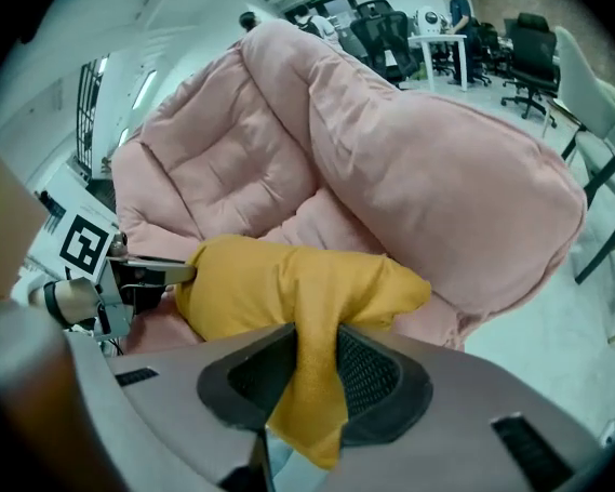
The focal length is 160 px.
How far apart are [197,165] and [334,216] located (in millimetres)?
393

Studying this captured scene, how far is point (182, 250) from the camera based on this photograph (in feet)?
1.12

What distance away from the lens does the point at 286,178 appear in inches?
14.38

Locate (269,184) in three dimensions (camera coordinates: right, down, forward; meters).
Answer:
(-0.093, -0.150, 0.380)

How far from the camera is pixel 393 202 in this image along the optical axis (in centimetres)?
12.9

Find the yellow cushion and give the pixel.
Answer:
(312, 379)

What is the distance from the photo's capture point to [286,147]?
1.143ft

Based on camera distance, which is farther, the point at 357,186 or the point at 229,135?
the point at 229,135

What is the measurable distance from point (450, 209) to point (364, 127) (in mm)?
120

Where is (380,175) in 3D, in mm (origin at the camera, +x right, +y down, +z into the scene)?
(67, -65, 135)

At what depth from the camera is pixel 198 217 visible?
39.7 cm

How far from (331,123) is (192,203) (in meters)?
0.40

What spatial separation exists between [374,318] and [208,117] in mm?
531

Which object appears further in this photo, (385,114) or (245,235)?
(245,235)

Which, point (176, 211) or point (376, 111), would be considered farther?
point (176, 211)

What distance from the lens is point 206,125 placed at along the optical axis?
0.33m

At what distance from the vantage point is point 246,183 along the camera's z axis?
399 millimetres

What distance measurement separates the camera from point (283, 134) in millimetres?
342
